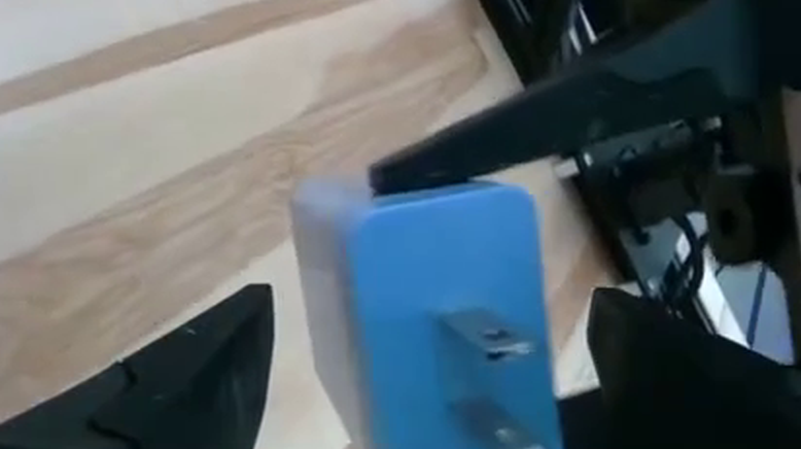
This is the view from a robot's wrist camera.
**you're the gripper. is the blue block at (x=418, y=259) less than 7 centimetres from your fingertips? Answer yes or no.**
Yes

